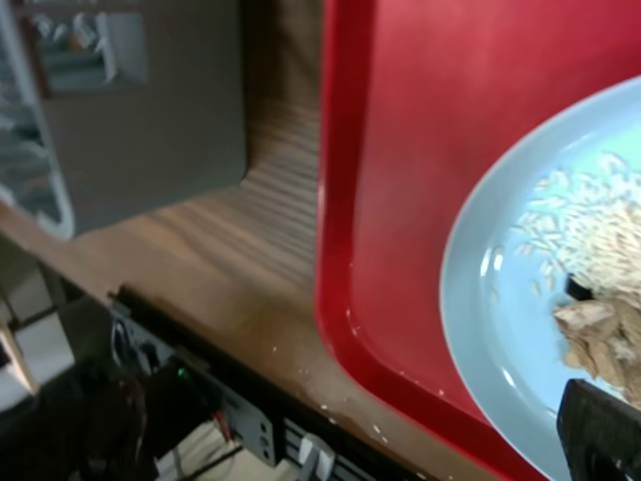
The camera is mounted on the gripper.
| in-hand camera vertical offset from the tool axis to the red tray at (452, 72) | up: 6.0cm |
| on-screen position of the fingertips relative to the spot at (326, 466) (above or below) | above |
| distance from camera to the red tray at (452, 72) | 17.0cm |
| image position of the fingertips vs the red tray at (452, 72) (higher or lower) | lower |
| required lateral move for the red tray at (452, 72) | right |
